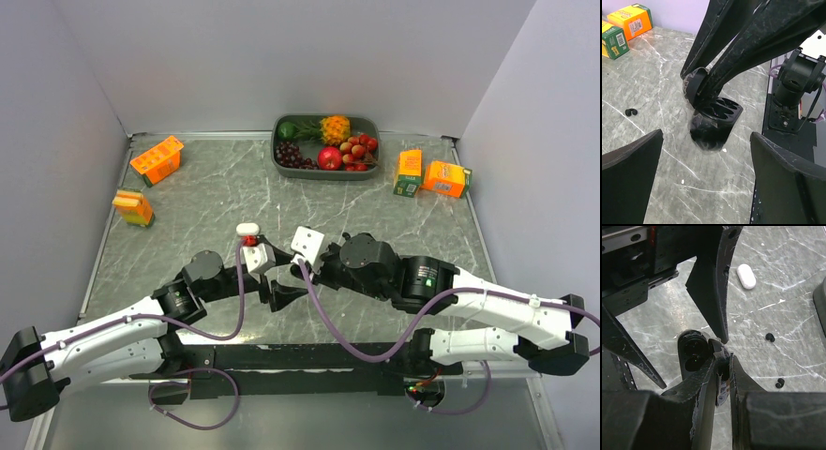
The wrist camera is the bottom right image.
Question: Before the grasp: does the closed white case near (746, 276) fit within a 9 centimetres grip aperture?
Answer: Yep

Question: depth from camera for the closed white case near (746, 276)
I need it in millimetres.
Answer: It's roughly 473 millimetres from the lens.

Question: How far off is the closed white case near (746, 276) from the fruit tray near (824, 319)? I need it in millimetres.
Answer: I get 264 millimetres.

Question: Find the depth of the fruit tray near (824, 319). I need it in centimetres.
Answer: About 53.5 centimetres from the camera.

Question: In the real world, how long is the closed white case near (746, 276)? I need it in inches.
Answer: About 2.6 inches, I think.

